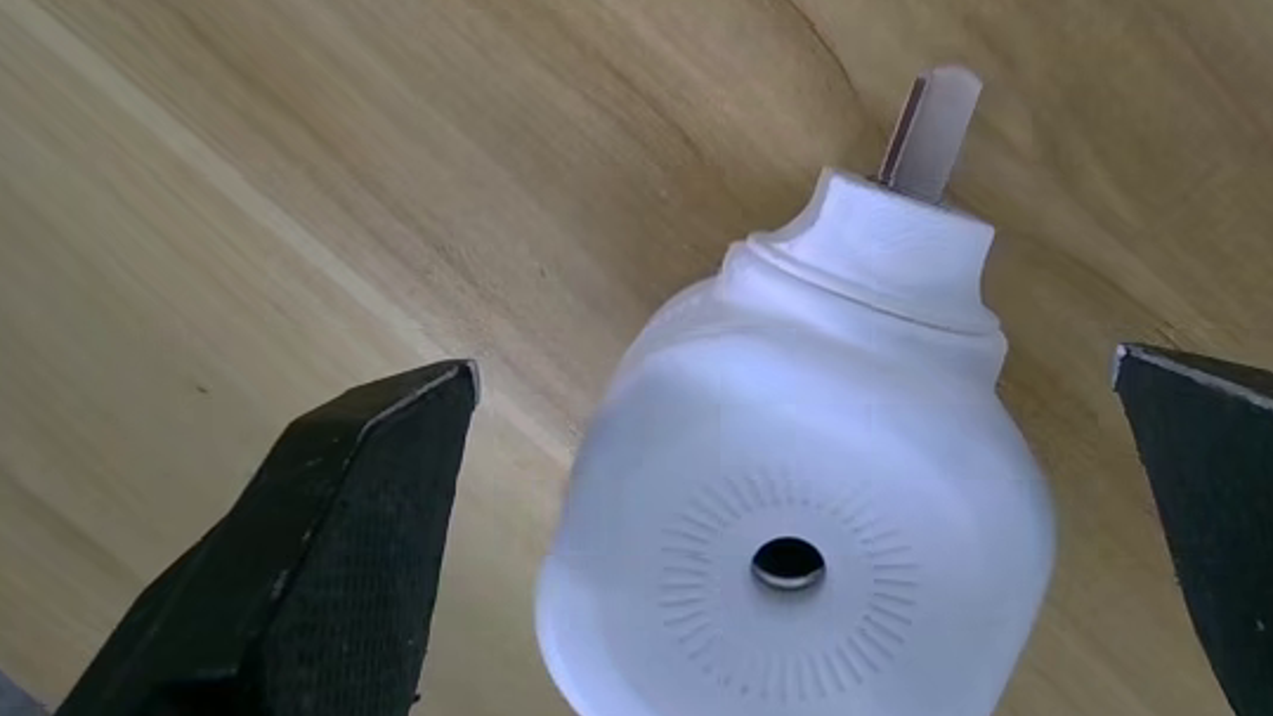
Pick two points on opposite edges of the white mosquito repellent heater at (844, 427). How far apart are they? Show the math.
True span ≈ 4.4 cm
Edges: (626, 355), (1047, 495)
Apparent span = √((1047 - 626)² + (495 - 355)²) = 444 px
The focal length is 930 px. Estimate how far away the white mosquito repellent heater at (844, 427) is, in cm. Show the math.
Distance = focal length · true span / apparent span = 930 · 4.4 / 444 = 9.2 cm
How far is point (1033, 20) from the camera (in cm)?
11.8
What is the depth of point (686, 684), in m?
0.091
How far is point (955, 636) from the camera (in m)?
0.089
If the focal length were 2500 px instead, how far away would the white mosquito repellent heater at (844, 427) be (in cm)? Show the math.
Distance = focal length · true span / apparent span = 2500 · 4.4 / 444 = 24.8 cm
